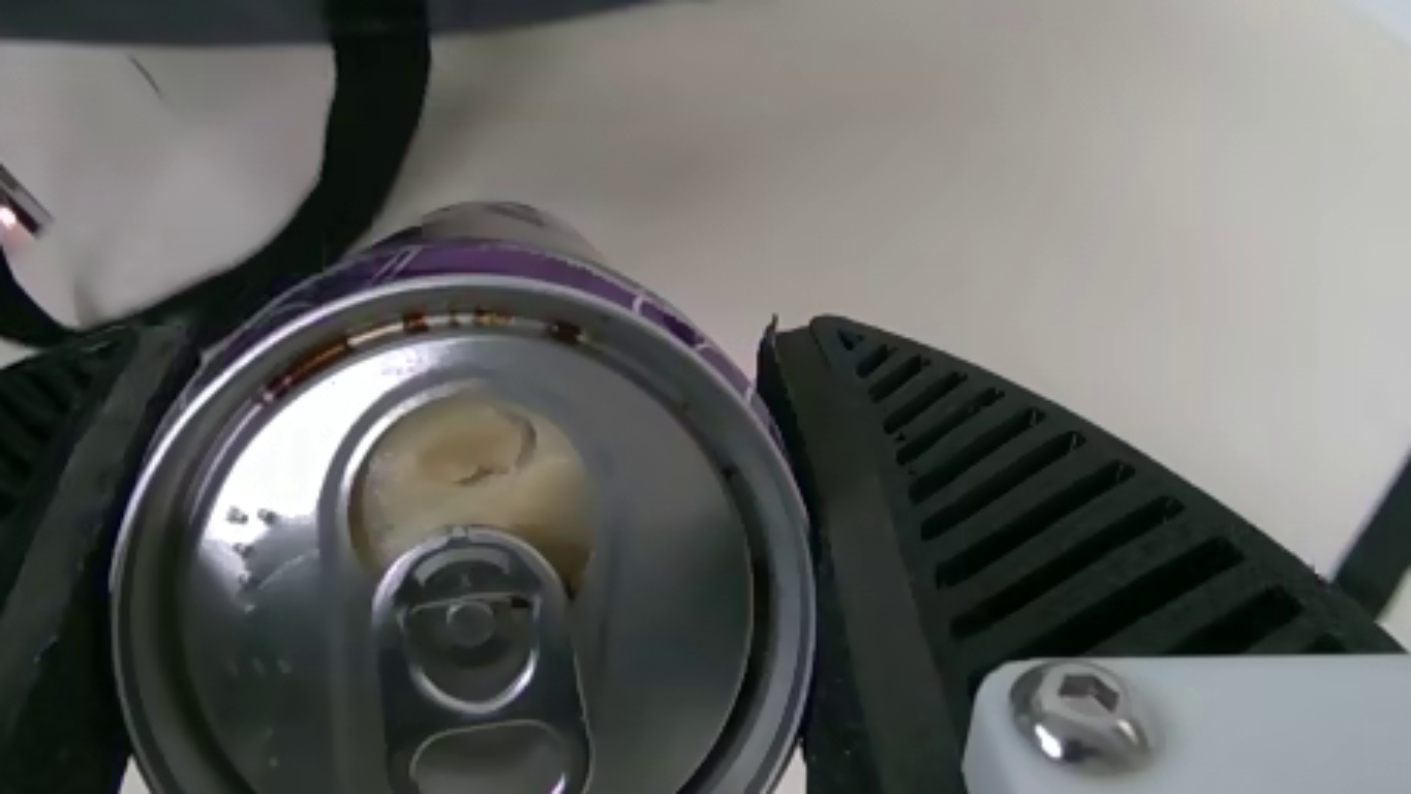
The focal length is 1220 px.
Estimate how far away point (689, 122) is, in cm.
42.5
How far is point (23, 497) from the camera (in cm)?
9.0
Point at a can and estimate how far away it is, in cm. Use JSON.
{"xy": [463, 578], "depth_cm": 9.1}
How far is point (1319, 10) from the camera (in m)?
0.45
